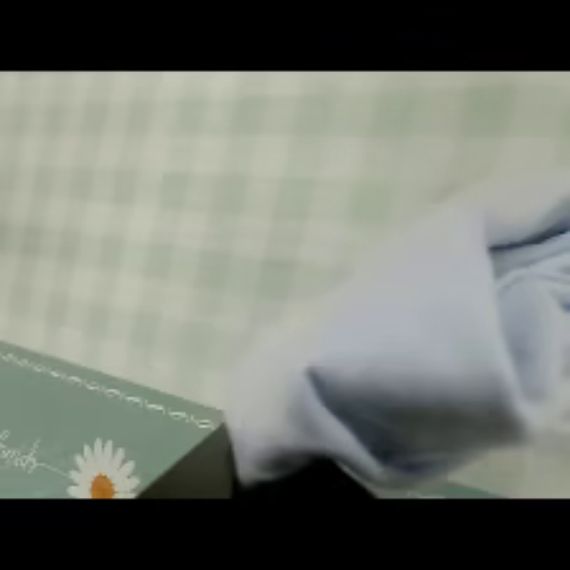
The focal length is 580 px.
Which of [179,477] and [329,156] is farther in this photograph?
[329,156]

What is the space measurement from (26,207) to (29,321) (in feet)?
0.510

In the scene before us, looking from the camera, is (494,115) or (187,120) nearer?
(494,115)

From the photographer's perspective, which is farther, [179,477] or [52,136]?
[52,136]

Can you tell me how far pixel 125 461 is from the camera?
0.668m

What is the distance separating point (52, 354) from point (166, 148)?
0.302 metres

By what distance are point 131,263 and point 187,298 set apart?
0.097 m

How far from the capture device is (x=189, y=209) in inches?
24.76

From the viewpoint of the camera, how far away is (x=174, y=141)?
64.7 cm

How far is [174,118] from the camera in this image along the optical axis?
64.8 centimetres

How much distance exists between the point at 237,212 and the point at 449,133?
0.701 ft

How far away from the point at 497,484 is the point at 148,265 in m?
0.416

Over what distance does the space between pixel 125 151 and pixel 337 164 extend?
0.280 m

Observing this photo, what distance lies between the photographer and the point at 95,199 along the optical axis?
0.714 metres

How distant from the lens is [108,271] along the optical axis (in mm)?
697

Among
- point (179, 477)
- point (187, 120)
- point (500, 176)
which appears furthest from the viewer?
point (187, 120)

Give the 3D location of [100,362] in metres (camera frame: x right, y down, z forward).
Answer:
(-0.175, 0.055, 0.696)

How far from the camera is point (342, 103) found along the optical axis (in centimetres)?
53.2

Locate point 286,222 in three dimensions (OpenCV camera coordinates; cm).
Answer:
(3.7, -9.0, 56.0)

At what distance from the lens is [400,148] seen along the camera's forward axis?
0.499 metres

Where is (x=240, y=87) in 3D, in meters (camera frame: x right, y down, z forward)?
(-0.007, -0.235, 0.598)

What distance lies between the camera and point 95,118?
722mm

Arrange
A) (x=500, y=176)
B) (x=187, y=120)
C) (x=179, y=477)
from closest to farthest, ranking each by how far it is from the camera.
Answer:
1. (x=179, y=477)
2. (x=500, y=176)
3. (x=187, y=120)
